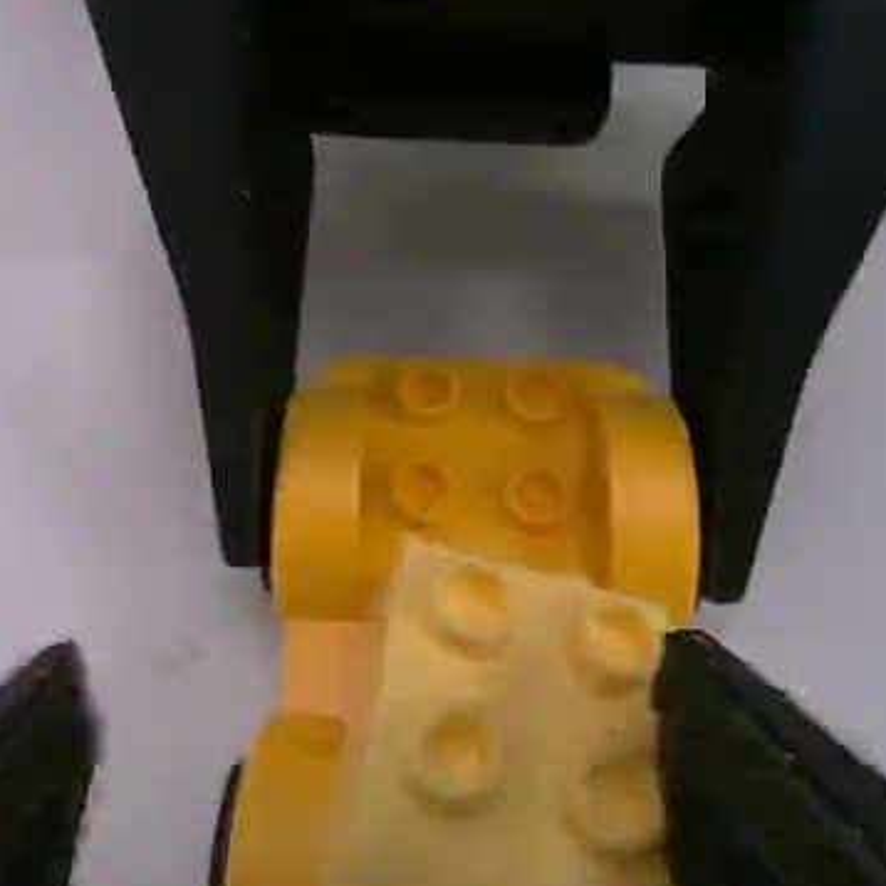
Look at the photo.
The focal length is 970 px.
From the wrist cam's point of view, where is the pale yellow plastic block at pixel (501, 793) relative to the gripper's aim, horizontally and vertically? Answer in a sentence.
Before approaching the pale yellow plastic block at pixel (501, 793), the arm must first move 0.012 m to the right and 0.007 m down.
